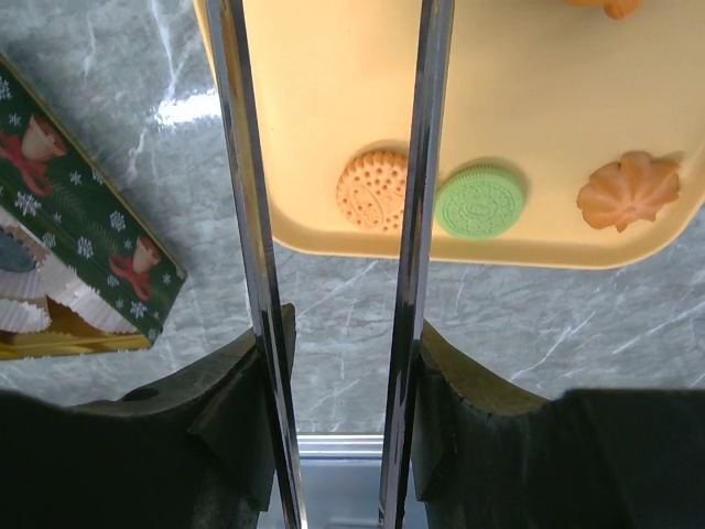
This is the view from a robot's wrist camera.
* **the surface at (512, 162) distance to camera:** 207 millimetres.
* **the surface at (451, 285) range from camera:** 281 millimetres.
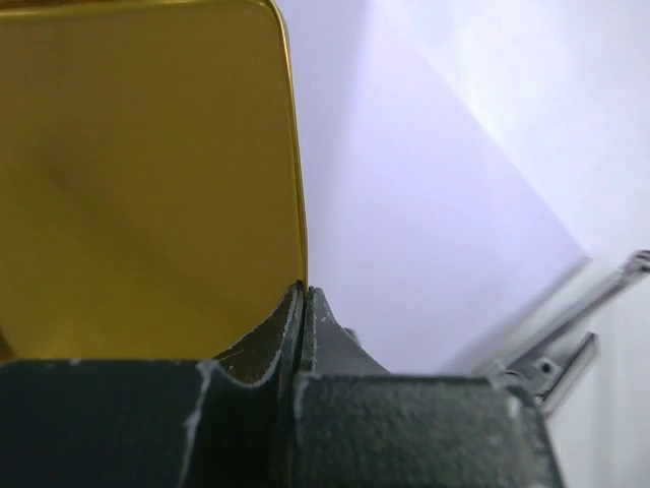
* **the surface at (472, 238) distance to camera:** 913 millimetres.
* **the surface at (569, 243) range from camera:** 941 millimetres.
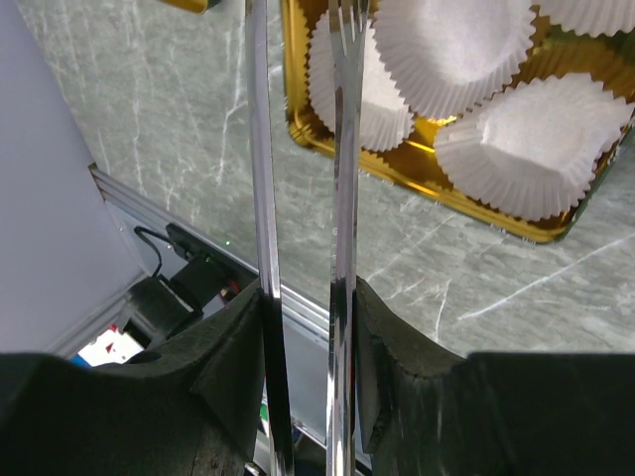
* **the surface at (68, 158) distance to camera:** 624 millimetres.
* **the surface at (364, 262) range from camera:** 380 millimetres.
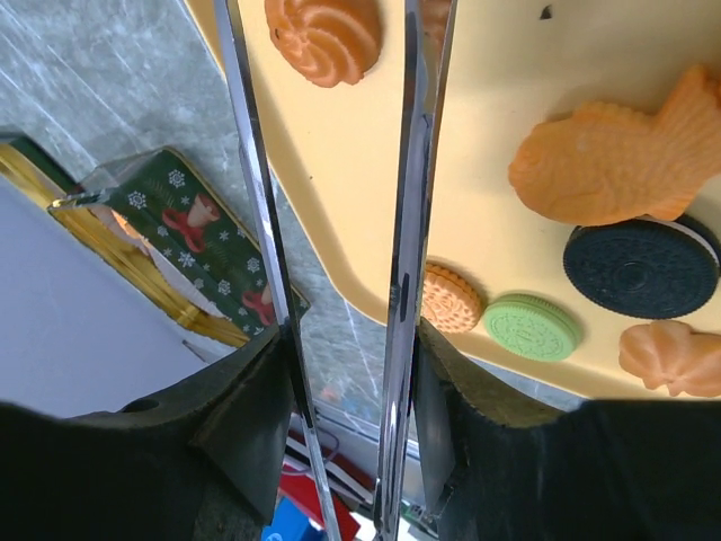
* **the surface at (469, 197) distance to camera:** 177 millimetres.
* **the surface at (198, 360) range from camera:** 1000 millimetres.
